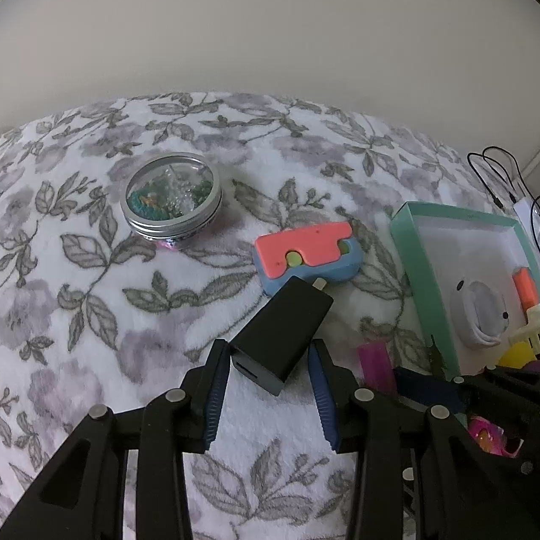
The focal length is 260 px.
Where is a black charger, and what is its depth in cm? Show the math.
Pixel: (282, 330)
Edges: (254, 315), (306, 348)
Size in pixels = √((306 − 254)² + (348 − 315)²) = 62 px
Physical size ≈ 2.8 cm
Distance = focal length × physical size / size in pixels = 260 × 2.8 / 62 = 11.7 cm
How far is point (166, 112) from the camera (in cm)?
23.8
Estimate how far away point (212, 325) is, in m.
0.151
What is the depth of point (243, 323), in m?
0.154
